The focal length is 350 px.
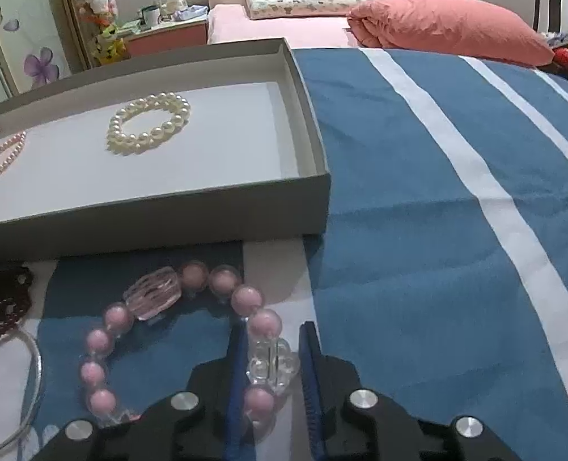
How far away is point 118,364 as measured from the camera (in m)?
0.12

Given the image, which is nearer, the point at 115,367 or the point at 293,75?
the point at 115,367

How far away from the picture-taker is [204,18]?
5.154 feet

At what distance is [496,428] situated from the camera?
96 mm

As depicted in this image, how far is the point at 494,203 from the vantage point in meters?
0.17

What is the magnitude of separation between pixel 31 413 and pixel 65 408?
19 mm

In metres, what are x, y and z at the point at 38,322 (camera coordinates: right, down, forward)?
(-0.117, 0.043, 0.132)

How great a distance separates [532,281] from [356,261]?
9.2 centimetres

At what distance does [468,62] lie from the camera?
33.7 centimetres

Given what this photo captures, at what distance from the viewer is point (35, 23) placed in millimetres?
1216

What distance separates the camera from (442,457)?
60 millimetres

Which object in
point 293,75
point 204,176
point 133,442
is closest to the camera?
point 133,442

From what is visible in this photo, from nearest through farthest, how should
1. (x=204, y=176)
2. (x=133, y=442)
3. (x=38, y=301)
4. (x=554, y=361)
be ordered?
(x=133, y=442) < (x=554, y=361) < (x=38, y=301) < (x=204, y=176)

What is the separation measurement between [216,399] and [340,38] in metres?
1.44

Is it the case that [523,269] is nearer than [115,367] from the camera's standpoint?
No

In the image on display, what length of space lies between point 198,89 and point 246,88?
0.04m

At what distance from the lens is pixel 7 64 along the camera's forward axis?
1033 millimetres

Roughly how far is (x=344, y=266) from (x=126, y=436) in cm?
11.1

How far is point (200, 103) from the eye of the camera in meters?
0.26

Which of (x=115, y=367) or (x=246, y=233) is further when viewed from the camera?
(x=246, y=233)

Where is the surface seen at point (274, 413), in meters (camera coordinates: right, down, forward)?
(-0.003, 0.063, 0.108)

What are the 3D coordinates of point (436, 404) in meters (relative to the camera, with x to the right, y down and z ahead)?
(0.056, 0.062, 0.106)

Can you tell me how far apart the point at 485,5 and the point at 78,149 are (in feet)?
4.63
